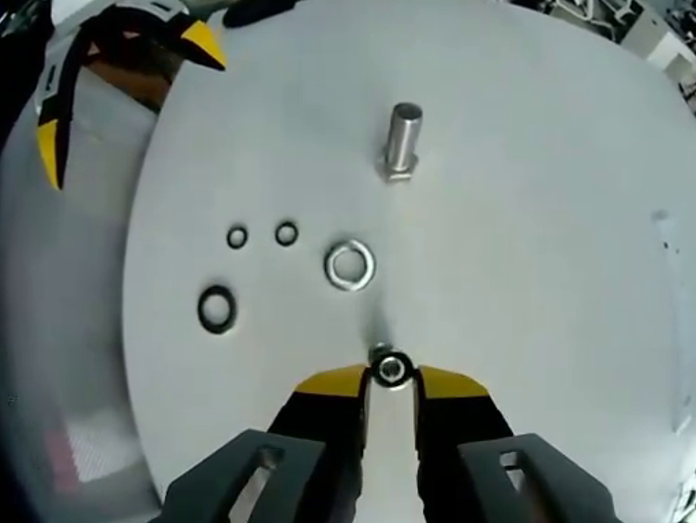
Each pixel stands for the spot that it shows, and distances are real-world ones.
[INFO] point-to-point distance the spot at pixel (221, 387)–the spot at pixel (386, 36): 39.4 cm
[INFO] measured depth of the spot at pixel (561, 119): 23.0 cm
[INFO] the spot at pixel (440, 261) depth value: 19.8 cm
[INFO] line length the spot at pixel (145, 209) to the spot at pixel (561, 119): 44.7 cm
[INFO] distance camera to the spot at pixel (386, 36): 26.8 cm
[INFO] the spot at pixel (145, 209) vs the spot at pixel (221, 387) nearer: the spot at pixel (221, 387)
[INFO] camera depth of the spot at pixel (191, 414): 17.9 cm
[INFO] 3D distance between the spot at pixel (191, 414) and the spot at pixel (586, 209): 38.6 cm
